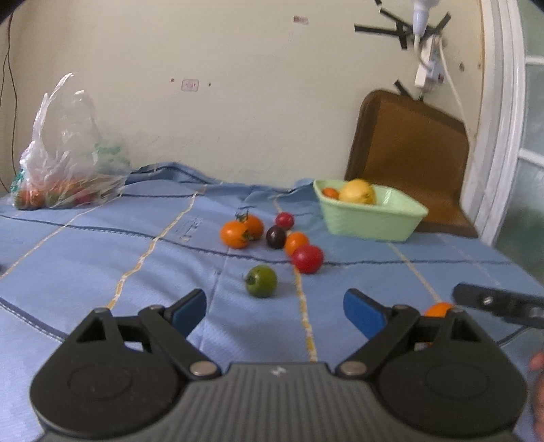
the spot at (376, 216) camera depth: 33.3 centimeters.
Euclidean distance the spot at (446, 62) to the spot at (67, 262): 83.6 centimeters.
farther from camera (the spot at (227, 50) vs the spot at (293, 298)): The spot at (227, 50).
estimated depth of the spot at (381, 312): 9.6 centimeters.
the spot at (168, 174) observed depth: 47.2 centimeters.
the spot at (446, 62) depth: 42.9 centimeters.
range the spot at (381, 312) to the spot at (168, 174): 48.6 centimeters.
